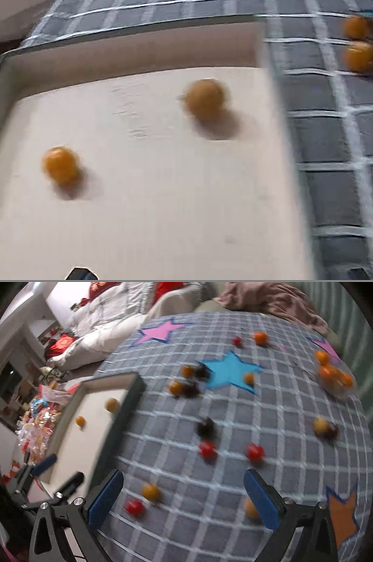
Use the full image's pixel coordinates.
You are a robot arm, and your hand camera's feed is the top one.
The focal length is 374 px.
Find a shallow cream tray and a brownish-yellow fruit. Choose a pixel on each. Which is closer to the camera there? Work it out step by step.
Shallow cream tray: pixel (6, 75), depth ≈ 25.7 cm
Brownish-yellow fruit: pixel (204, 99), depth ≈ 21.7 cm
Comparison: 21.7 < 25.7
Closer to the camera: brownish-yellow fruit
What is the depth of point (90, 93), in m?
0.261
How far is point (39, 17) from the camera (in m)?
1.001
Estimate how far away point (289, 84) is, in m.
0.251
